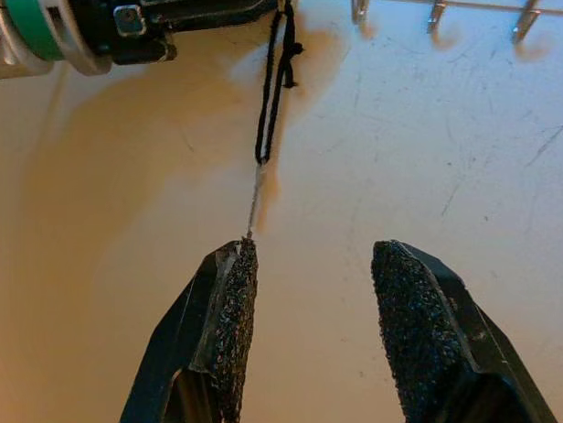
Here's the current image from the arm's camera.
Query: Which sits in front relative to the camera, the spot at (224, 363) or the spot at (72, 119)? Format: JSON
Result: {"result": "spot at (224, 363)"}
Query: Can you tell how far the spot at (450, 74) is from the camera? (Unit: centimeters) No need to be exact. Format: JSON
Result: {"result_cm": 20}
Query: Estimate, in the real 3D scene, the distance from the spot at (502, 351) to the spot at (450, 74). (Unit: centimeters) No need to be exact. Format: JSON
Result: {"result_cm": 17}
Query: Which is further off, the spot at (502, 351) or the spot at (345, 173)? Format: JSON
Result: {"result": "spot at (345, 173)"}
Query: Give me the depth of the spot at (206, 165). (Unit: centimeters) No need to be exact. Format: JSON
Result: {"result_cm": 27}
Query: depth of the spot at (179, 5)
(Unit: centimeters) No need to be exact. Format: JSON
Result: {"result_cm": 18}
